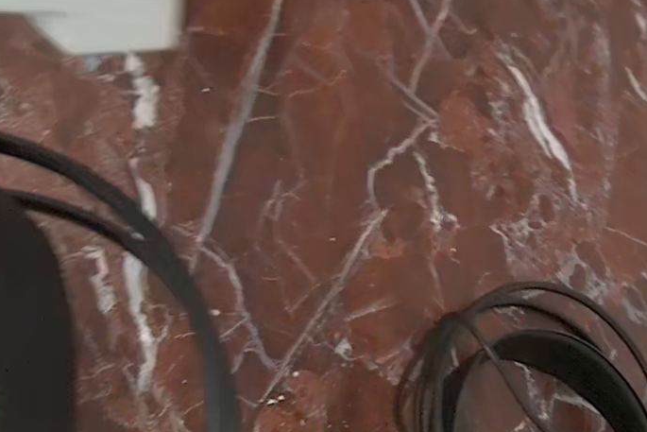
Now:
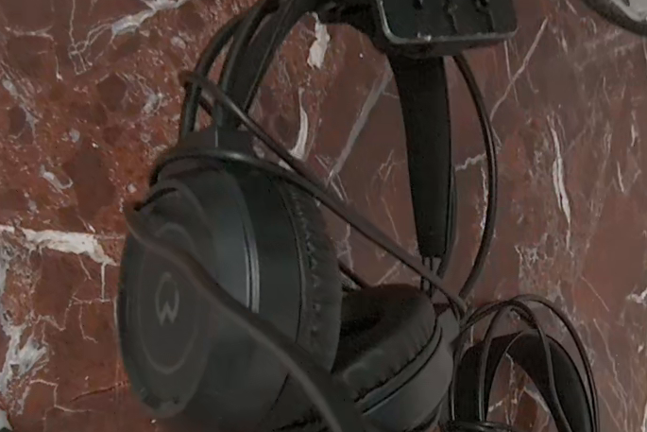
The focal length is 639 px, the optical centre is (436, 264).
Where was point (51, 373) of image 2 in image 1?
out of view
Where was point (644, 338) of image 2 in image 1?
out of view
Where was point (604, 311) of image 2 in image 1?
out of view
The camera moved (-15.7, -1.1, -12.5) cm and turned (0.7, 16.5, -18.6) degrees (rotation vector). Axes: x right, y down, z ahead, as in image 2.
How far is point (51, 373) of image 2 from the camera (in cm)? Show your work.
In image 1: out of view, so can't triangulate
Depth ≈ 33.0 cm
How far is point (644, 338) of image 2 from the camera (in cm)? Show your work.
In image 1: out of view, so can't triangulate
Depth ≈ 71.7 cm
